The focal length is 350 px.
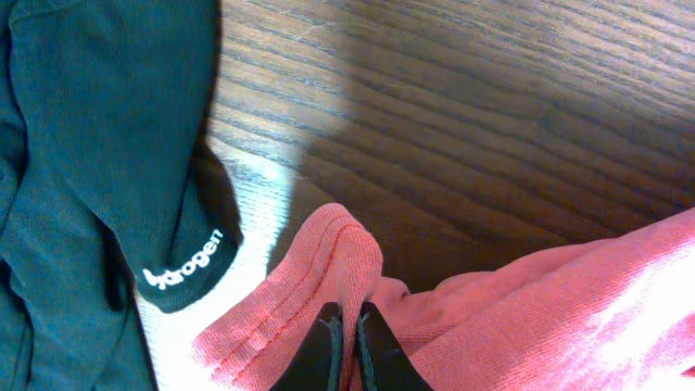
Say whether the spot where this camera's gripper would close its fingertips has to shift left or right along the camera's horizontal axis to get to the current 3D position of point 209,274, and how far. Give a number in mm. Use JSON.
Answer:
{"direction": "left", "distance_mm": 73}

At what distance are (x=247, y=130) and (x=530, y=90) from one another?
14.8cm

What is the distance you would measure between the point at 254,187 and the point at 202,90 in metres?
0.06

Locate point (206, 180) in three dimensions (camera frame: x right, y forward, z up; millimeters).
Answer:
(-80, 195, 9)

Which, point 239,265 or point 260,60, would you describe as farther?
point 239,265

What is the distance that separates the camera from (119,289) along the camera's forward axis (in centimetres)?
20.1

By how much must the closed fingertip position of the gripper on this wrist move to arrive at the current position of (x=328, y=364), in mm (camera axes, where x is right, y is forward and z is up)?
(-3, -32, 3)

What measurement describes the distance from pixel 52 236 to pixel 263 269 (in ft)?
0.37

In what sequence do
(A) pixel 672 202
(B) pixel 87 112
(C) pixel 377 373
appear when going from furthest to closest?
1. (A) pixel 672 202
2. (B) pixel 87 112
3. (C) pixel 377 373

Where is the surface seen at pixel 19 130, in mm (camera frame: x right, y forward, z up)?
(-164, 172, 32)

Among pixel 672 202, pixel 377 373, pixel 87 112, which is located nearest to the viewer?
pixel 377 373

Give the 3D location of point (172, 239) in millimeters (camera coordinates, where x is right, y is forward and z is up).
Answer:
(-88, 173, -21)

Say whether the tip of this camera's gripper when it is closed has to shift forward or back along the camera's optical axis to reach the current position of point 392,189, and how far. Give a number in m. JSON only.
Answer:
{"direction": "forward", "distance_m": 0.098}

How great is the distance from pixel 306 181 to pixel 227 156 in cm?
4.5

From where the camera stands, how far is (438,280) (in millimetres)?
206

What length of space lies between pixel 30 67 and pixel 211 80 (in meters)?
0.08

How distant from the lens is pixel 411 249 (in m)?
0.20

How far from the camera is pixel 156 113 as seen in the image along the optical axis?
170 mm

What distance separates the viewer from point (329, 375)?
6.2cm

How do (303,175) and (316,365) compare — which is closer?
(316,365)

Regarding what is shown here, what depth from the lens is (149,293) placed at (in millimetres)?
185

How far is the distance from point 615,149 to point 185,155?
221 mm

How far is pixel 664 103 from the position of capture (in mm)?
178

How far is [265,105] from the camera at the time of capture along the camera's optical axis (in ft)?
0.60

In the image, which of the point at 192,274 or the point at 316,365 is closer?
the point at 316,365

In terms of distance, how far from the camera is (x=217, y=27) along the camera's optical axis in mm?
175

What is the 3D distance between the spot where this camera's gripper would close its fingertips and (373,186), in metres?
0.11
